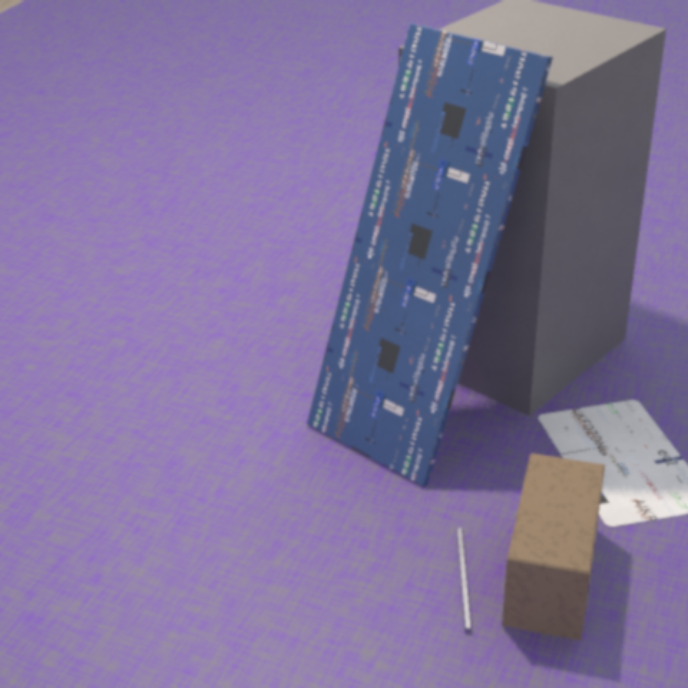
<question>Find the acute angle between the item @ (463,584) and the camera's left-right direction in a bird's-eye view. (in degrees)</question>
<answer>89 deg.</answer>
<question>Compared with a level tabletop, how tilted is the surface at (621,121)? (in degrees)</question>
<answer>90 deg.</answer>
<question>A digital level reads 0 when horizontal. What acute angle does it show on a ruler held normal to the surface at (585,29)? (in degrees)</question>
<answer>90 deg.</answer>
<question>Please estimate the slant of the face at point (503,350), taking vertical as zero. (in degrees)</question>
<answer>0 deg.</answer>
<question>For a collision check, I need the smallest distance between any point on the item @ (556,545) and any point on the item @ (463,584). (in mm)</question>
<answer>12 millimetres.</answer>
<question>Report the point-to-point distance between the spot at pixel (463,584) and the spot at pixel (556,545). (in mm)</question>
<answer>51 millimetres.</answer>
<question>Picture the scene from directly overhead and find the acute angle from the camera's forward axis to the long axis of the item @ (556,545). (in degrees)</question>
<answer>16 deg.</answer>
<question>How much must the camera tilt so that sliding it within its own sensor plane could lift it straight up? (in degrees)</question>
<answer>34 deg.</answer>
